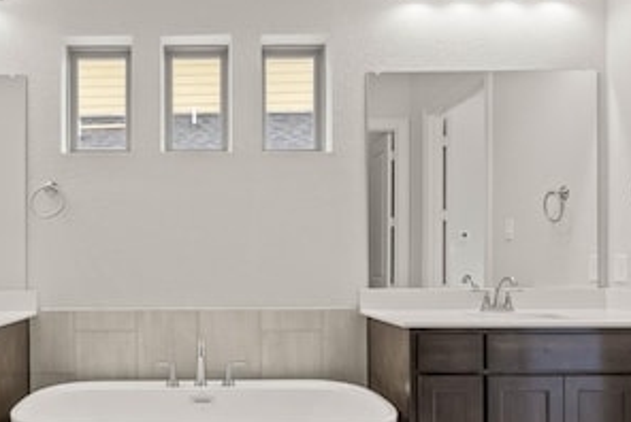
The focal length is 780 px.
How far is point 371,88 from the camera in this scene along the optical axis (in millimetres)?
3376

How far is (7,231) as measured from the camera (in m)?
3.12

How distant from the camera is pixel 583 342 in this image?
281 centimetres

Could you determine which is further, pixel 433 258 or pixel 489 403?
pixel 433 258

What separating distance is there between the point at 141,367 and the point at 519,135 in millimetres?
1860

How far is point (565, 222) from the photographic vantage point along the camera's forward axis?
3472 millimetres

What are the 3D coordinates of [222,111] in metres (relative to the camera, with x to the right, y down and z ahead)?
(-0.41, -0.43, 3.41)

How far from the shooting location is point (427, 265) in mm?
3357

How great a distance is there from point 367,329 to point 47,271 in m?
1.36

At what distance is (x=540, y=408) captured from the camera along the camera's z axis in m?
2.77

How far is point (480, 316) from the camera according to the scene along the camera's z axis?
294cm

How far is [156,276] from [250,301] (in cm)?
41

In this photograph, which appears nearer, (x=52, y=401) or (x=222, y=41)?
(x=52, y=401)

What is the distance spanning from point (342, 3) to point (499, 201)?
1.06 metres

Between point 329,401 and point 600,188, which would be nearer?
point 329,401

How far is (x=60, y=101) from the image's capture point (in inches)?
126

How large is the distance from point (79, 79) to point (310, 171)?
3.51 ft

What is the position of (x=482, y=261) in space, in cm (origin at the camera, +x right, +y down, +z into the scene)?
(68, 21, 338)

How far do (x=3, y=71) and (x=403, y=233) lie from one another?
5.98 feet

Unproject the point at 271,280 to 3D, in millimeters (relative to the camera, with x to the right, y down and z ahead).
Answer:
(-189, 294, 3281)

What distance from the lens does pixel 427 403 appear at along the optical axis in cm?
272
